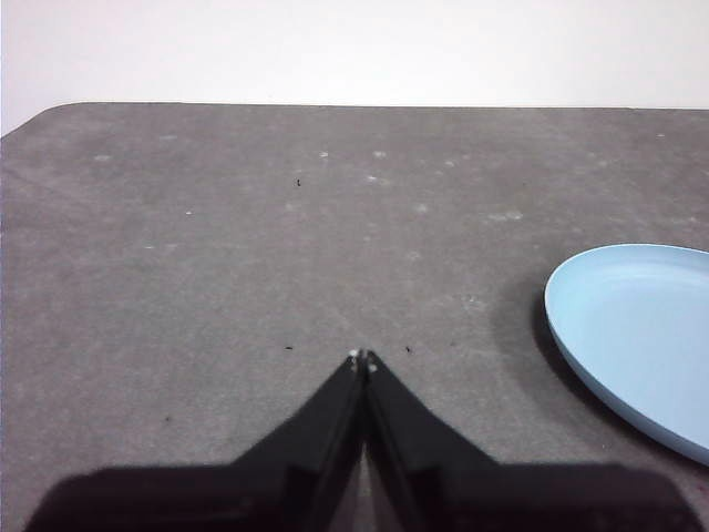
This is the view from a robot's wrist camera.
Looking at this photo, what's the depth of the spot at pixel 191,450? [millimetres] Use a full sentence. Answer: Relative to the camera, the spot at pixel 191,450 sits at a depth of 242 mm.
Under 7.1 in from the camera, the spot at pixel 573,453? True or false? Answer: false
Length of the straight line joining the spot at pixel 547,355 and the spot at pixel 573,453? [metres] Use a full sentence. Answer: The spot at pixel 547,355 and the spot at pixel 573,453 are 0.071 m apart.
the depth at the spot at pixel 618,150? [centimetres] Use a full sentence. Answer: Relative to the camera, the spot at pixel 618,150 sits at a depth of 63.2 cm.
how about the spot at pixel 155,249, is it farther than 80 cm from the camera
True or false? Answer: false
